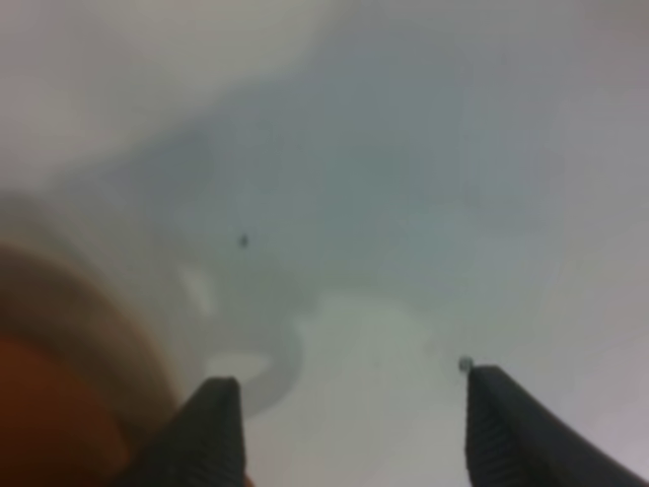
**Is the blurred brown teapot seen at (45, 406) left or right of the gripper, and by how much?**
About 7.1 cm to the left.

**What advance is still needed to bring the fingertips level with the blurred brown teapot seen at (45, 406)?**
About 2.9 cm, forward only.

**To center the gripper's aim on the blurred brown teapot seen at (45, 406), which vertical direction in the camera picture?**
The answer is down.

